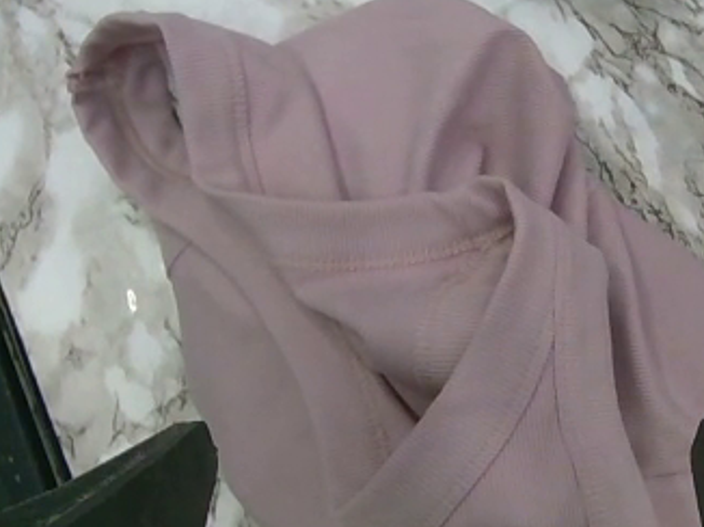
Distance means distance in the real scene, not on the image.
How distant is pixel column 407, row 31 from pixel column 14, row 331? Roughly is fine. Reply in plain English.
A straight line from pixel column 14, row 331 to pixel column 407, row 31 would be 8 inches long.
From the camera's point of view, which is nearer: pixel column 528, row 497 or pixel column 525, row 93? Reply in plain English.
Comparing pixel column 528, row 497 and pixel column 525, row 93, the smaller distance from the camera belongs to pixel column 528, row 497.
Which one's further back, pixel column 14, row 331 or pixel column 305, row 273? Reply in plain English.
From the camera's viewpoint, the farther of pixel column 14, row 331 and pixel column 305, row 273 is pixel column 14, row 331.
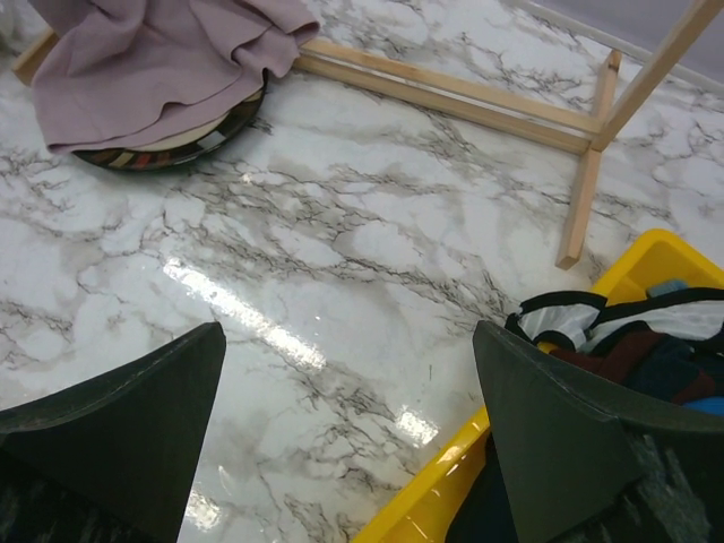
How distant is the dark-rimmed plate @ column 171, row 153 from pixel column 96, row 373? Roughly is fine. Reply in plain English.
A straight line from pixel column 96, row 373 to the dark-rimmed plate @ column 171, row 153 would be 8 inches long.
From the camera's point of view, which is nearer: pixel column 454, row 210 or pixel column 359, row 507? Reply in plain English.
Comparing pixel column 454, row 210 and pixel column 359, row 507, the smaller distance from the camera belongs to pixel column 359, row 507.
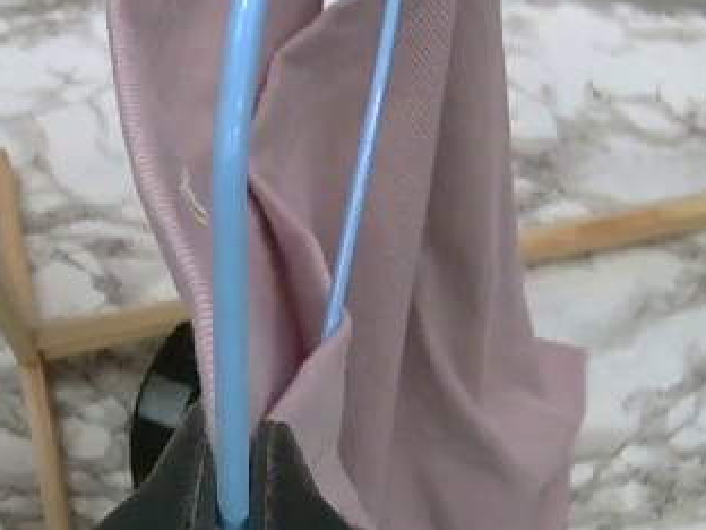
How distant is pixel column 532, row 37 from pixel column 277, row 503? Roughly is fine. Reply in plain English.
A straight line from pixel column 277, row 503 to pixel column 532, row 37 would be 25 inches long.
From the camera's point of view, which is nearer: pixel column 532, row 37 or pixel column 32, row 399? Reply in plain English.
Comparing pixel column 532, row 37 and pixel column 32, row 399, the smaller distance from the camera belongs to pixel column 32, row 399.
